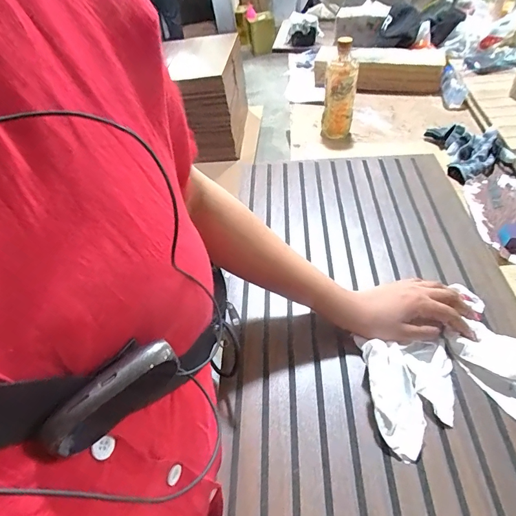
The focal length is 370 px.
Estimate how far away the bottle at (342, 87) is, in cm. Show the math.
Opposite edges: (346, 36), (334, 139)
Physical span ≈ 23.6 cm
Span in the image = √((346 - 334)² + (139 - 36)²) = 104 px
Distance = focal length × physical span / span in the image = 370 × 23.6 / 104 = 84.0 cm
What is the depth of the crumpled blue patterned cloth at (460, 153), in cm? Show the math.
Opposite edges: (424, 137), (498, 137)
Physical span ≈ 15.9 cm
Span in the image = 498 - 424 = 74 px
Distance = focal length × physical span / span in the image = 370 × 15.9 / 74 = 79.5 cm
